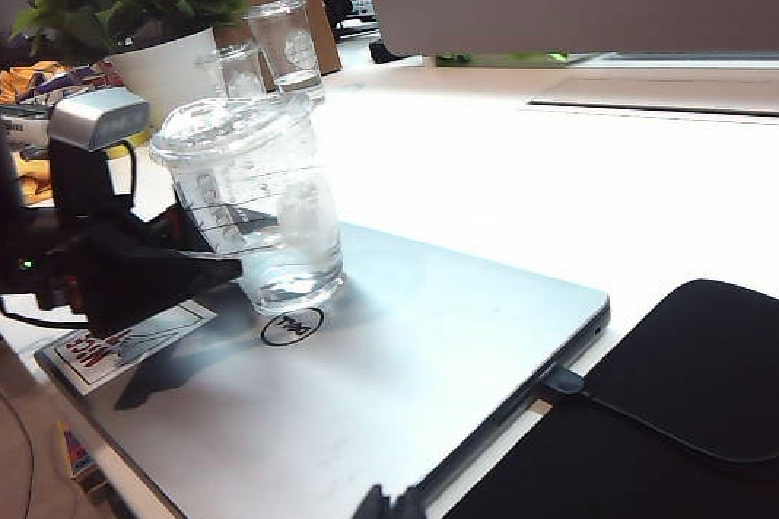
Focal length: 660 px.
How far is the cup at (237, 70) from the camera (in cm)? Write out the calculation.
True span ~ 7.4 cm
Endpoints: (206, 75), (258, 68)
Apparent span = sqrt((258 - 206)**2 + (75 - 68)**2) = 52 px
Distance from the camera = focal length * true span / apparent span = 660 * 7.4 / 52 = 93.9 cm
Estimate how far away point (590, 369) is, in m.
0.342
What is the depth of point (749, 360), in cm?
32.0
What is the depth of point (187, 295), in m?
0.382
